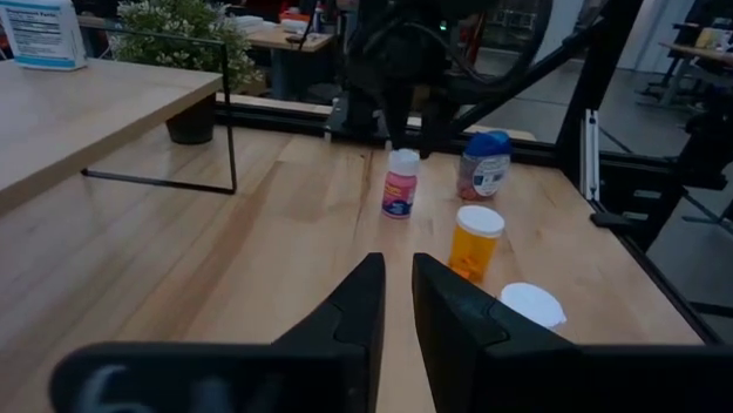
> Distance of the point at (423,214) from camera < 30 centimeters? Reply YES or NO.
NO
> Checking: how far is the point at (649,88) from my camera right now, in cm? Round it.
488 centimeters
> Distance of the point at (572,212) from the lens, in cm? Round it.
53 centimeters
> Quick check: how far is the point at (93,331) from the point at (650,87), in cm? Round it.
622 centimeters
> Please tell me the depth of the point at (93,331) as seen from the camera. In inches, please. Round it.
11 inches
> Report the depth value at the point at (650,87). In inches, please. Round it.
191 inches
